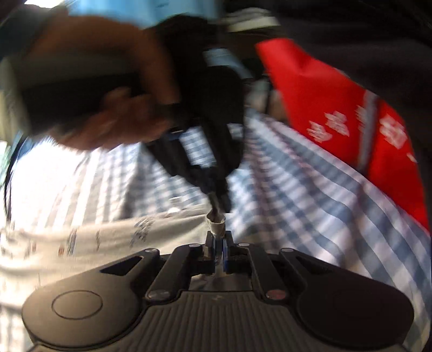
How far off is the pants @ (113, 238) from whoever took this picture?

Approx. 11 inches

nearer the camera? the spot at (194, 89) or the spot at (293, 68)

The spot at (194, 89)

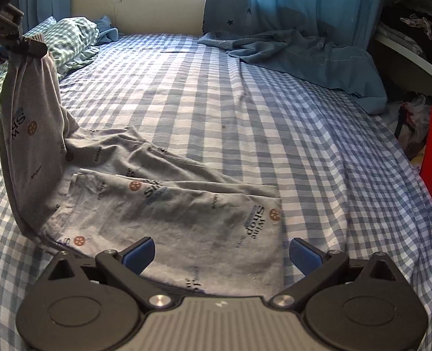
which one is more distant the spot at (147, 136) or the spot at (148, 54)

The spot at (148, 54)

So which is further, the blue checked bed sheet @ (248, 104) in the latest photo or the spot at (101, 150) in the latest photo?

The blue checked bed sheet @ (248, 104) in the latest photo

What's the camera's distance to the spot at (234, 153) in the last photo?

Approx. 15 inches

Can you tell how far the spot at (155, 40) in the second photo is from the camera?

Approx. 33 inches

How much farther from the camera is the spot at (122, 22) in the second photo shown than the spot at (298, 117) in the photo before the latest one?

19 inches

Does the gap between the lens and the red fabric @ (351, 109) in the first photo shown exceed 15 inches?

No

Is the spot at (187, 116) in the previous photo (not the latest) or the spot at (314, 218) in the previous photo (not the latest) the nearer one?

The spot at (187, 116) in the previous photo (not the latest)

